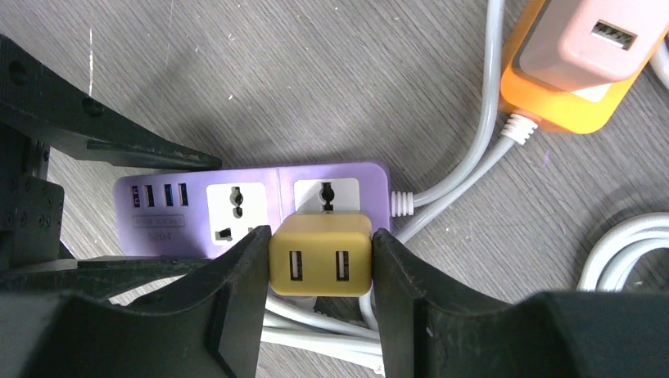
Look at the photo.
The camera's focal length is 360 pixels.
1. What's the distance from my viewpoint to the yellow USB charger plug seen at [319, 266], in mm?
131 mm, roughly.
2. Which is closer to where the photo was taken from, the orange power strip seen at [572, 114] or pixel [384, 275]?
The nearer one is pixel [384, 275].
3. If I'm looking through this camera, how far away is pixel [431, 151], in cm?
Roughly 19.7 cm.
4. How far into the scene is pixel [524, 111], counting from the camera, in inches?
It's roughly 6.3 in from the lens.
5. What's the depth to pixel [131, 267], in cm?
It's 15.7 cm away.
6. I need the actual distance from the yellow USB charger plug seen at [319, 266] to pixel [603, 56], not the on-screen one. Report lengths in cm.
Around 11.7 cm.
